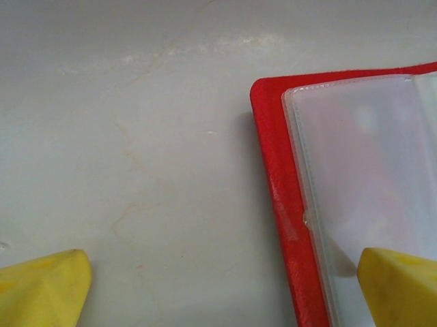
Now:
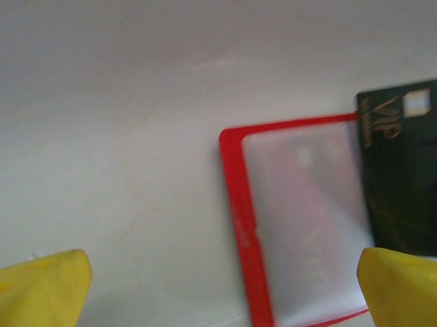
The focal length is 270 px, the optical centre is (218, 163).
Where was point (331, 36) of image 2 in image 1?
out of view
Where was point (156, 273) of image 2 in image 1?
[167, 267]
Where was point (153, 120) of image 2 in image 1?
[163, 70]
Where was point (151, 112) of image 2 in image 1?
[161, 59]
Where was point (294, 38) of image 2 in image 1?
out of view
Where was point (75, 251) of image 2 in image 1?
on the gripper
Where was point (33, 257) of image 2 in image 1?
[4, 244]
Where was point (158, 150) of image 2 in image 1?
[170, 108]
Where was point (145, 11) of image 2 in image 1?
out of view
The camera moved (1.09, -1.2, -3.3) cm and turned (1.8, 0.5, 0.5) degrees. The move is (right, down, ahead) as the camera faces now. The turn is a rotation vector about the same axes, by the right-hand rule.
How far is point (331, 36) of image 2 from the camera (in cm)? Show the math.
In image 1: out of view, so can't triangulate
Depth: about 16.5 cm
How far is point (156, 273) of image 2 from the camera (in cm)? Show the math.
In image 1: (167, 267)
Lens distortion: small
Corrected for the turn = (167, 267) rotated by (-1.8, -0.5, -0.5) degrees = (165, 278)
Parallax in x = 165 - 156 = 9 px, too small to triangulate
Depth: about 13.4 cm
